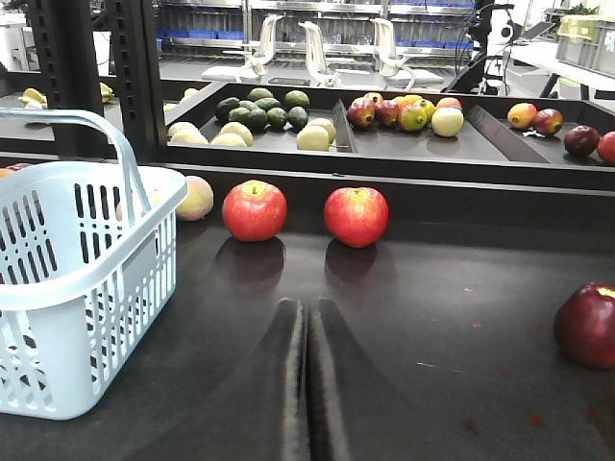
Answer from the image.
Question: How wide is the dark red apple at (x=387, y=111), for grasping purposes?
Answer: ~6.8 centimeters.

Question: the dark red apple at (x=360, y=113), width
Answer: ~7.4 centimeters.

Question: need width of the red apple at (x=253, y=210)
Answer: ~9.6 centimeters.

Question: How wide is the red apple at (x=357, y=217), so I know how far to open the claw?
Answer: ~9.5 centimeters.

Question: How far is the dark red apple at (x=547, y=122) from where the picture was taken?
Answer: ~132.4 centimeters.

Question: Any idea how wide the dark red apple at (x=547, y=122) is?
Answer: ~7.3 centimeters.

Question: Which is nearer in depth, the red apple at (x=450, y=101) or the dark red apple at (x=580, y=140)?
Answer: The dark red apple.

